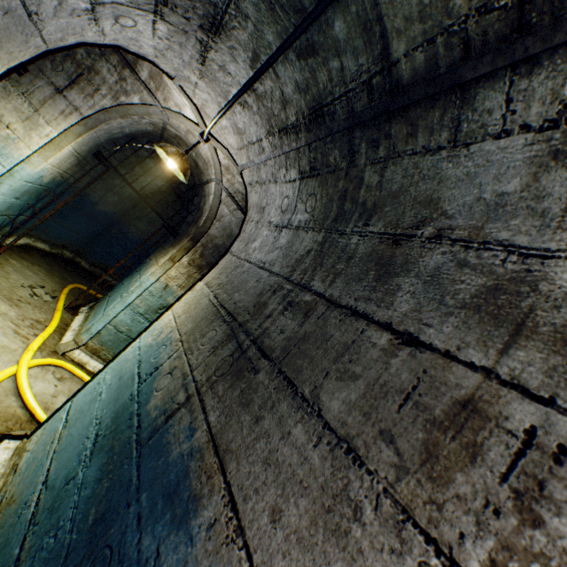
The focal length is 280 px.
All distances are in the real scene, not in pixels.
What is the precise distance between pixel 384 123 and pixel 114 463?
6.09ft

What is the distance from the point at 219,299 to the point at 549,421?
1.65 meters

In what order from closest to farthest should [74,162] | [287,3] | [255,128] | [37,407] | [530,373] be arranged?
1. [530,373]
2. [287,3]
3. [255,128]
4. [37,407]
5. [74,162]

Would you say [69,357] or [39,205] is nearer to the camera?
[69,357]

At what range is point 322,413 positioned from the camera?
822 mm

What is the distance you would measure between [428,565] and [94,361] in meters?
4.44

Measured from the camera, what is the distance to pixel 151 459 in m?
1.12

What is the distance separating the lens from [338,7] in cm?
112

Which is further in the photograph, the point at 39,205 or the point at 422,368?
the point at 39,205

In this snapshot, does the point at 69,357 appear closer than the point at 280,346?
No

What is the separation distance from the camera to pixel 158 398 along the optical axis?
143cm

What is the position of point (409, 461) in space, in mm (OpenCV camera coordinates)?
(274, 385, 614)

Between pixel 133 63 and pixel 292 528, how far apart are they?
13.2 feet

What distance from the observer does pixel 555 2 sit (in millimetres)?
662

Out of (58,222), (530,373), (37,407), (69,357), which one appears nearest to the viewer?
(530,373)

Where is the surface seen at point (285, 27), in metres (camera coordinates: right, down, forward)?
(0.01, -1.23, 1.36)

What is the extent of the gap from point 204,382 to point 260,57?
1798mm

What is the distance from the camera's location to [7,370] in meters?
2.67

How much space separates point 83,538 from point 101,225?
7.27 meters

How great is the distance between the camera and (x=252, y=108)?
207 centimetres

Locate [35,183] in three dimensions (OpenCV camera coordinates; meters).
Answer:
(-3.21, -1.29, 3.67)

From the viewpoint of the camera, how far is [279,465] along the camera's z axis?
78 centimetres

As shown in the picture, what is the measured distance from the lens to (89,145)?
3.87 meters
